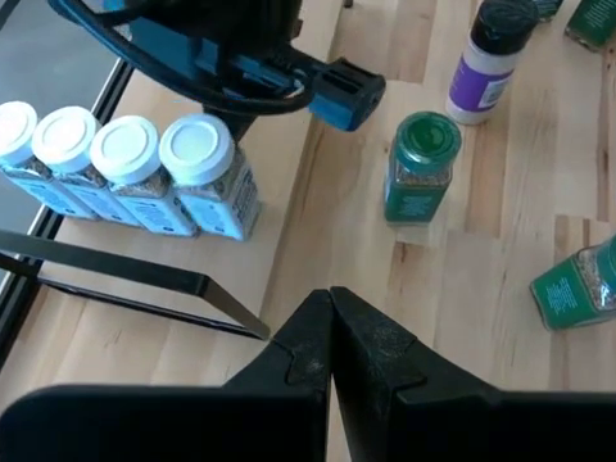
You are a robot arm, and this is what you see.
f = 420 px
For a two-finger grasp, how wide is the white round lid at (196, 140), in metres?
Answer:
0.043 m
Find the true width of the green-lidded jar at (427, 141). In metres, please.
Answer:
0.046 m
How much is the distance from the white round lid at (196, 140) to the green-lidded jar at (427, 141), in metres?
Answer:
0.155 m
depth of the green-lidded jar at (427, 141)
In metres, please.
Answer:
0.285 m
